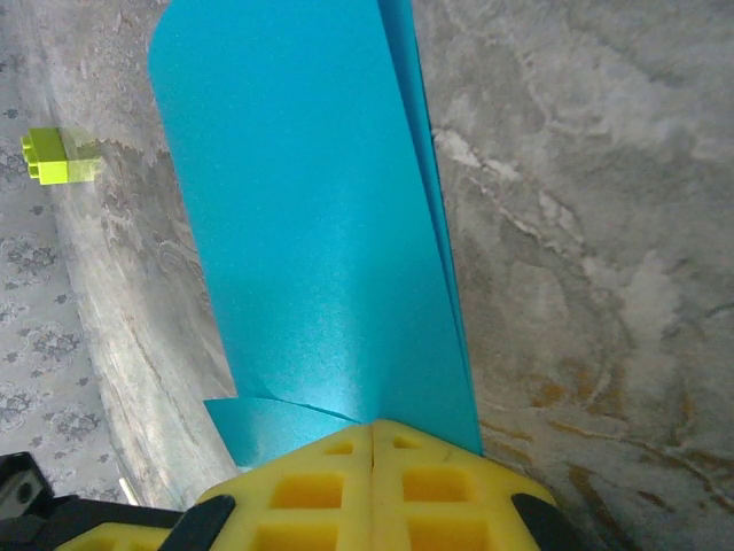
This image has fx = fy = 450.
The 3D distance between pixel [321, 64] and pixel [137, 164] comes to 14.9 cm.
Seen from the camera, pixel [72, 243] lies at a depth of 43.7 cm.
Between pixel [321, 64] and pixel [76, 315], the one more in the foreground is pixel [321, 64].
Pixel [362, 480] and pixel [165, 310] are 17.9 cm apart.
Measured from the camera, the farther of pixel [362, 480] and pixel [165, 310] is pixel [165, 310].
